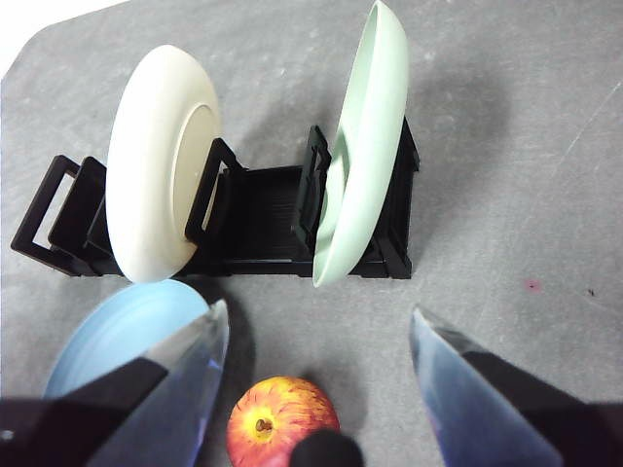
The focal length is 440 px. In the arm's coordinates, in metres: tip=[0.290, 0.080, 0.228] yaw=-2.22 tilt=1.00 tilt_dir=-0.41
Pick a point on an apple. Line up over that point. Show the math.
Apple: at (282, 409)
Going straight down, the gripper lands at: (424, 434)
Gap right in the picture ~ -0.078 m
Gap up in the picture ~ 0.009 m
Picture right, in the arm's axes = (cos(yaw), sin(yaw)) = (cos(-2.22), sin(-2.22)) = (-0.605, -0.797)
Picture up, in the arm's axes = (-sin(yaw), cos(yaw)) = (0.797, -0.605)
Move = gap right * picture right + gap up * picture up = -0.078 * (-0.605, -0.797) + 0.009 * (0.797, -0.605) = (0.054, 0.057) m
New position = tip + move = (0.290, 0.080) + (0.054, 0.057) = (0.344, 0.137) m
Length of the move = sqrt(0.054**2 + 0.057**2) = 0.079 m
Lined up before moving (within 0.02 m)? 0.079 >= 0.02, so no
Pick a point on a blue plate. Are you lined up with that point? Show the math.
Blue plate: at (141, 315)
Going straight down, the gripper lands at: (424, 434)
Gap right in the picture ~ -0.261 m
Gap up in the picture ~ 0.119 m
Picture right, in the arm's axes = (cos(yaw), sin(yaw)) = (cos(-2.22), sin(-2.22)) = (-0.605, -0.797)
Picture up, in the arm's axes = (-sin(yaw), cos(yaw)) = (0.797, -0.605)
Move = gap right * picture right + gap up * picture up = -0.261 * (-0.605, -0.797) + 0.119 * (0.797, -0.605) = (0.253, 0.136) m
New position = tip + move = (0.290, 0.080) + (0.253, 0.136) = (0.543, 0.216) m
Length of the move = sqrt(0.253**2 + 0.136**2) = 0.287 m
Lined up (within 0.02 m)? 0.287 >= 0.02, so no
